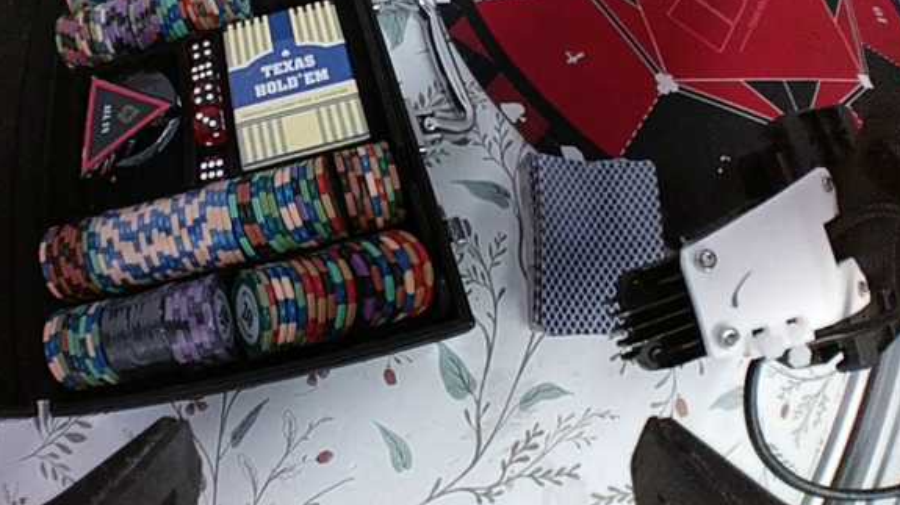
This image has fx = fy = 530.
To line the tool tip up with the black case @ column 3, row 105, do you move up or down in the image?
up
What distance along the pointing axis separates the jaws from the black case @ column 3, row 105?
17.8 centimetres
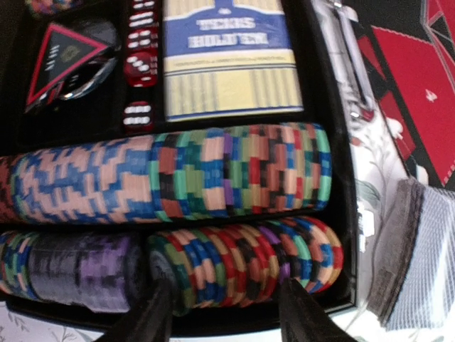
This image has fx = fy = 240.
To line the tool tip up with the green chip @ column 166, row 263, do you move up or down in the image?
up
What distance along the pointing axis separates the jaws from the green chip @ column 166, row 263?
0.6 centimetres
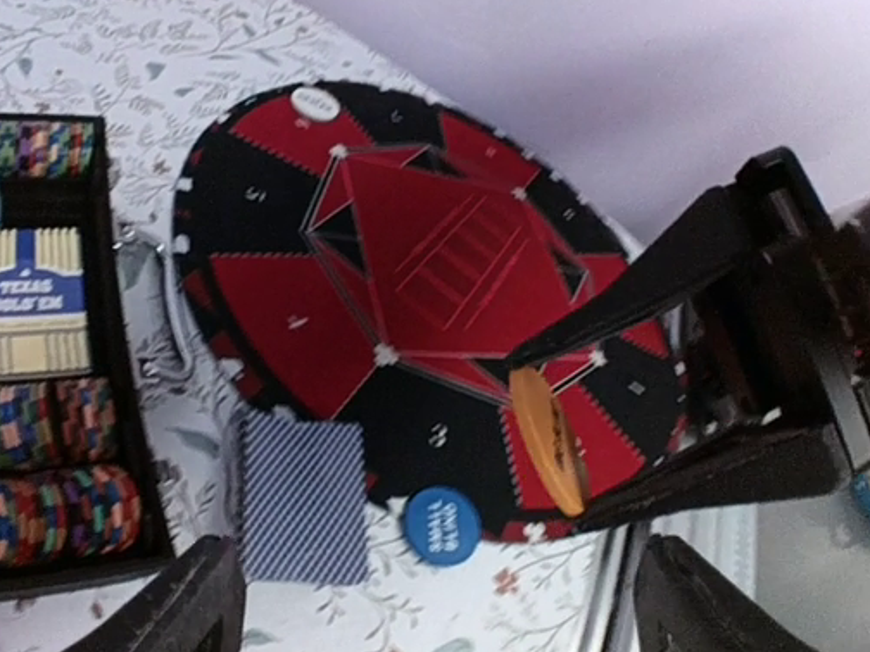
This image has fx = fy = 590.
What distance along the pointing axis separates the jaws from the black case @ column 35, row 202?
23.0 centimetres
